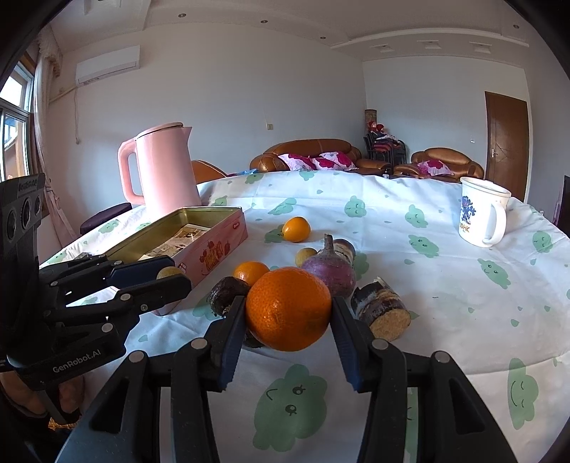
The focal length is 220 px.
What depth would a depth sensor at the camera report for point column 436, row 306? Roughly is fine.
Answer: Somewhere near 169 mm.
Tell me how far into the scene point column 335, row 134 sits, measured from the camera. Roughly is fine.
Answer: Maybe 3537 mm.
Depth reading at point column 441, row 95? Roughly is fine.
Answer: Looks like 2498 mm.
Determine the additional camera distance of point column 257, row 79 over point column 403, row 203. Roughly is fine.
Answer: 2007 mm farther.
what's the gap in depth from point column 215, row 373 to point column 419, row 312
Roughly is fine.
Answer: It's 103 mm deeper.
